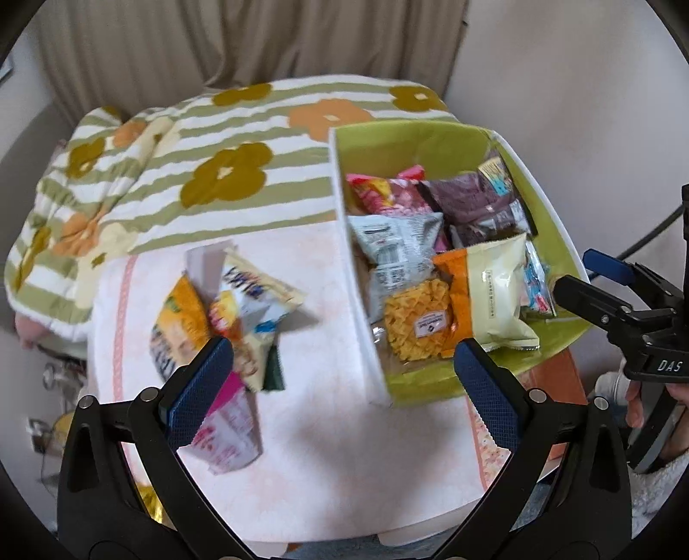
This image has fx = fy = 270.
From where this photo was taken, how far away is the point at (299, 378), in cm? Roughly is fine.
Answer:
27 cm
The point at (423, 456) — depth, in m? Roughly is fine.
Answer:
0.23 m
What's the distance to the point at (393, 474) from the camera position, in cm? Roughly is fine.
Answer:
22 cm
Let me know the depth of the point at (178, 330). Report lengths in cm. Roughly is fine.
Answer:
21 cm
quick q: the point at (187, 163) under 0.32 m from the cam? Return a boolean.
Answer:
false
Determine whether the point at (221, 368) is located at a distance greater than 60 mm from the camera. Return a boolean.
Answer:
true
